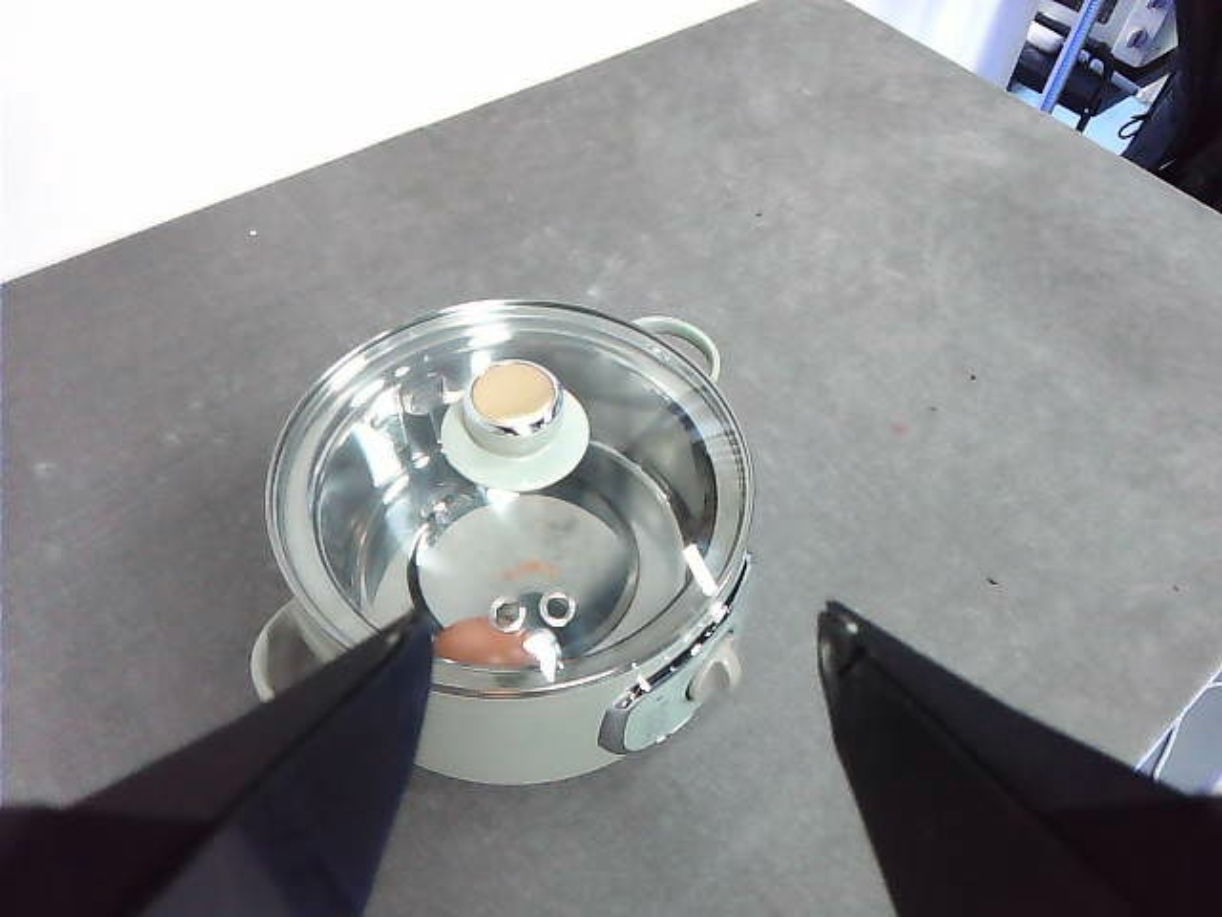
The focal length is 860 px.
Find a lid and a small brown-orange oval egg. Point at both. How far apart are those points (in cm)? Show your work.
Lid: pixel (520, 476), depth ≈ 39.5 cm
Small brown-orange oval egg: pixel (472, 640), depth ≈ 42.2 cm
Offset in the image plane ≈ 8.5 cm
Depth offset = 42.2 - 39.5 = 2.7 cm
Total distance = sqrt(offset in the image plane^2 + depth offset^2) = sqrt(8.5^2 + 2.7^2) = 8.9 cm
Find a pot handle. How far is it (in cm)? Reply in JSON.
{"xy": [659, 325], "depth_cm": 53.3}
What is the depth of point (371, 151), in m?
0.825
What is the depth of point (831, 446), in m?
0.637
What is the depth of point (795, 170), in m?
0.842
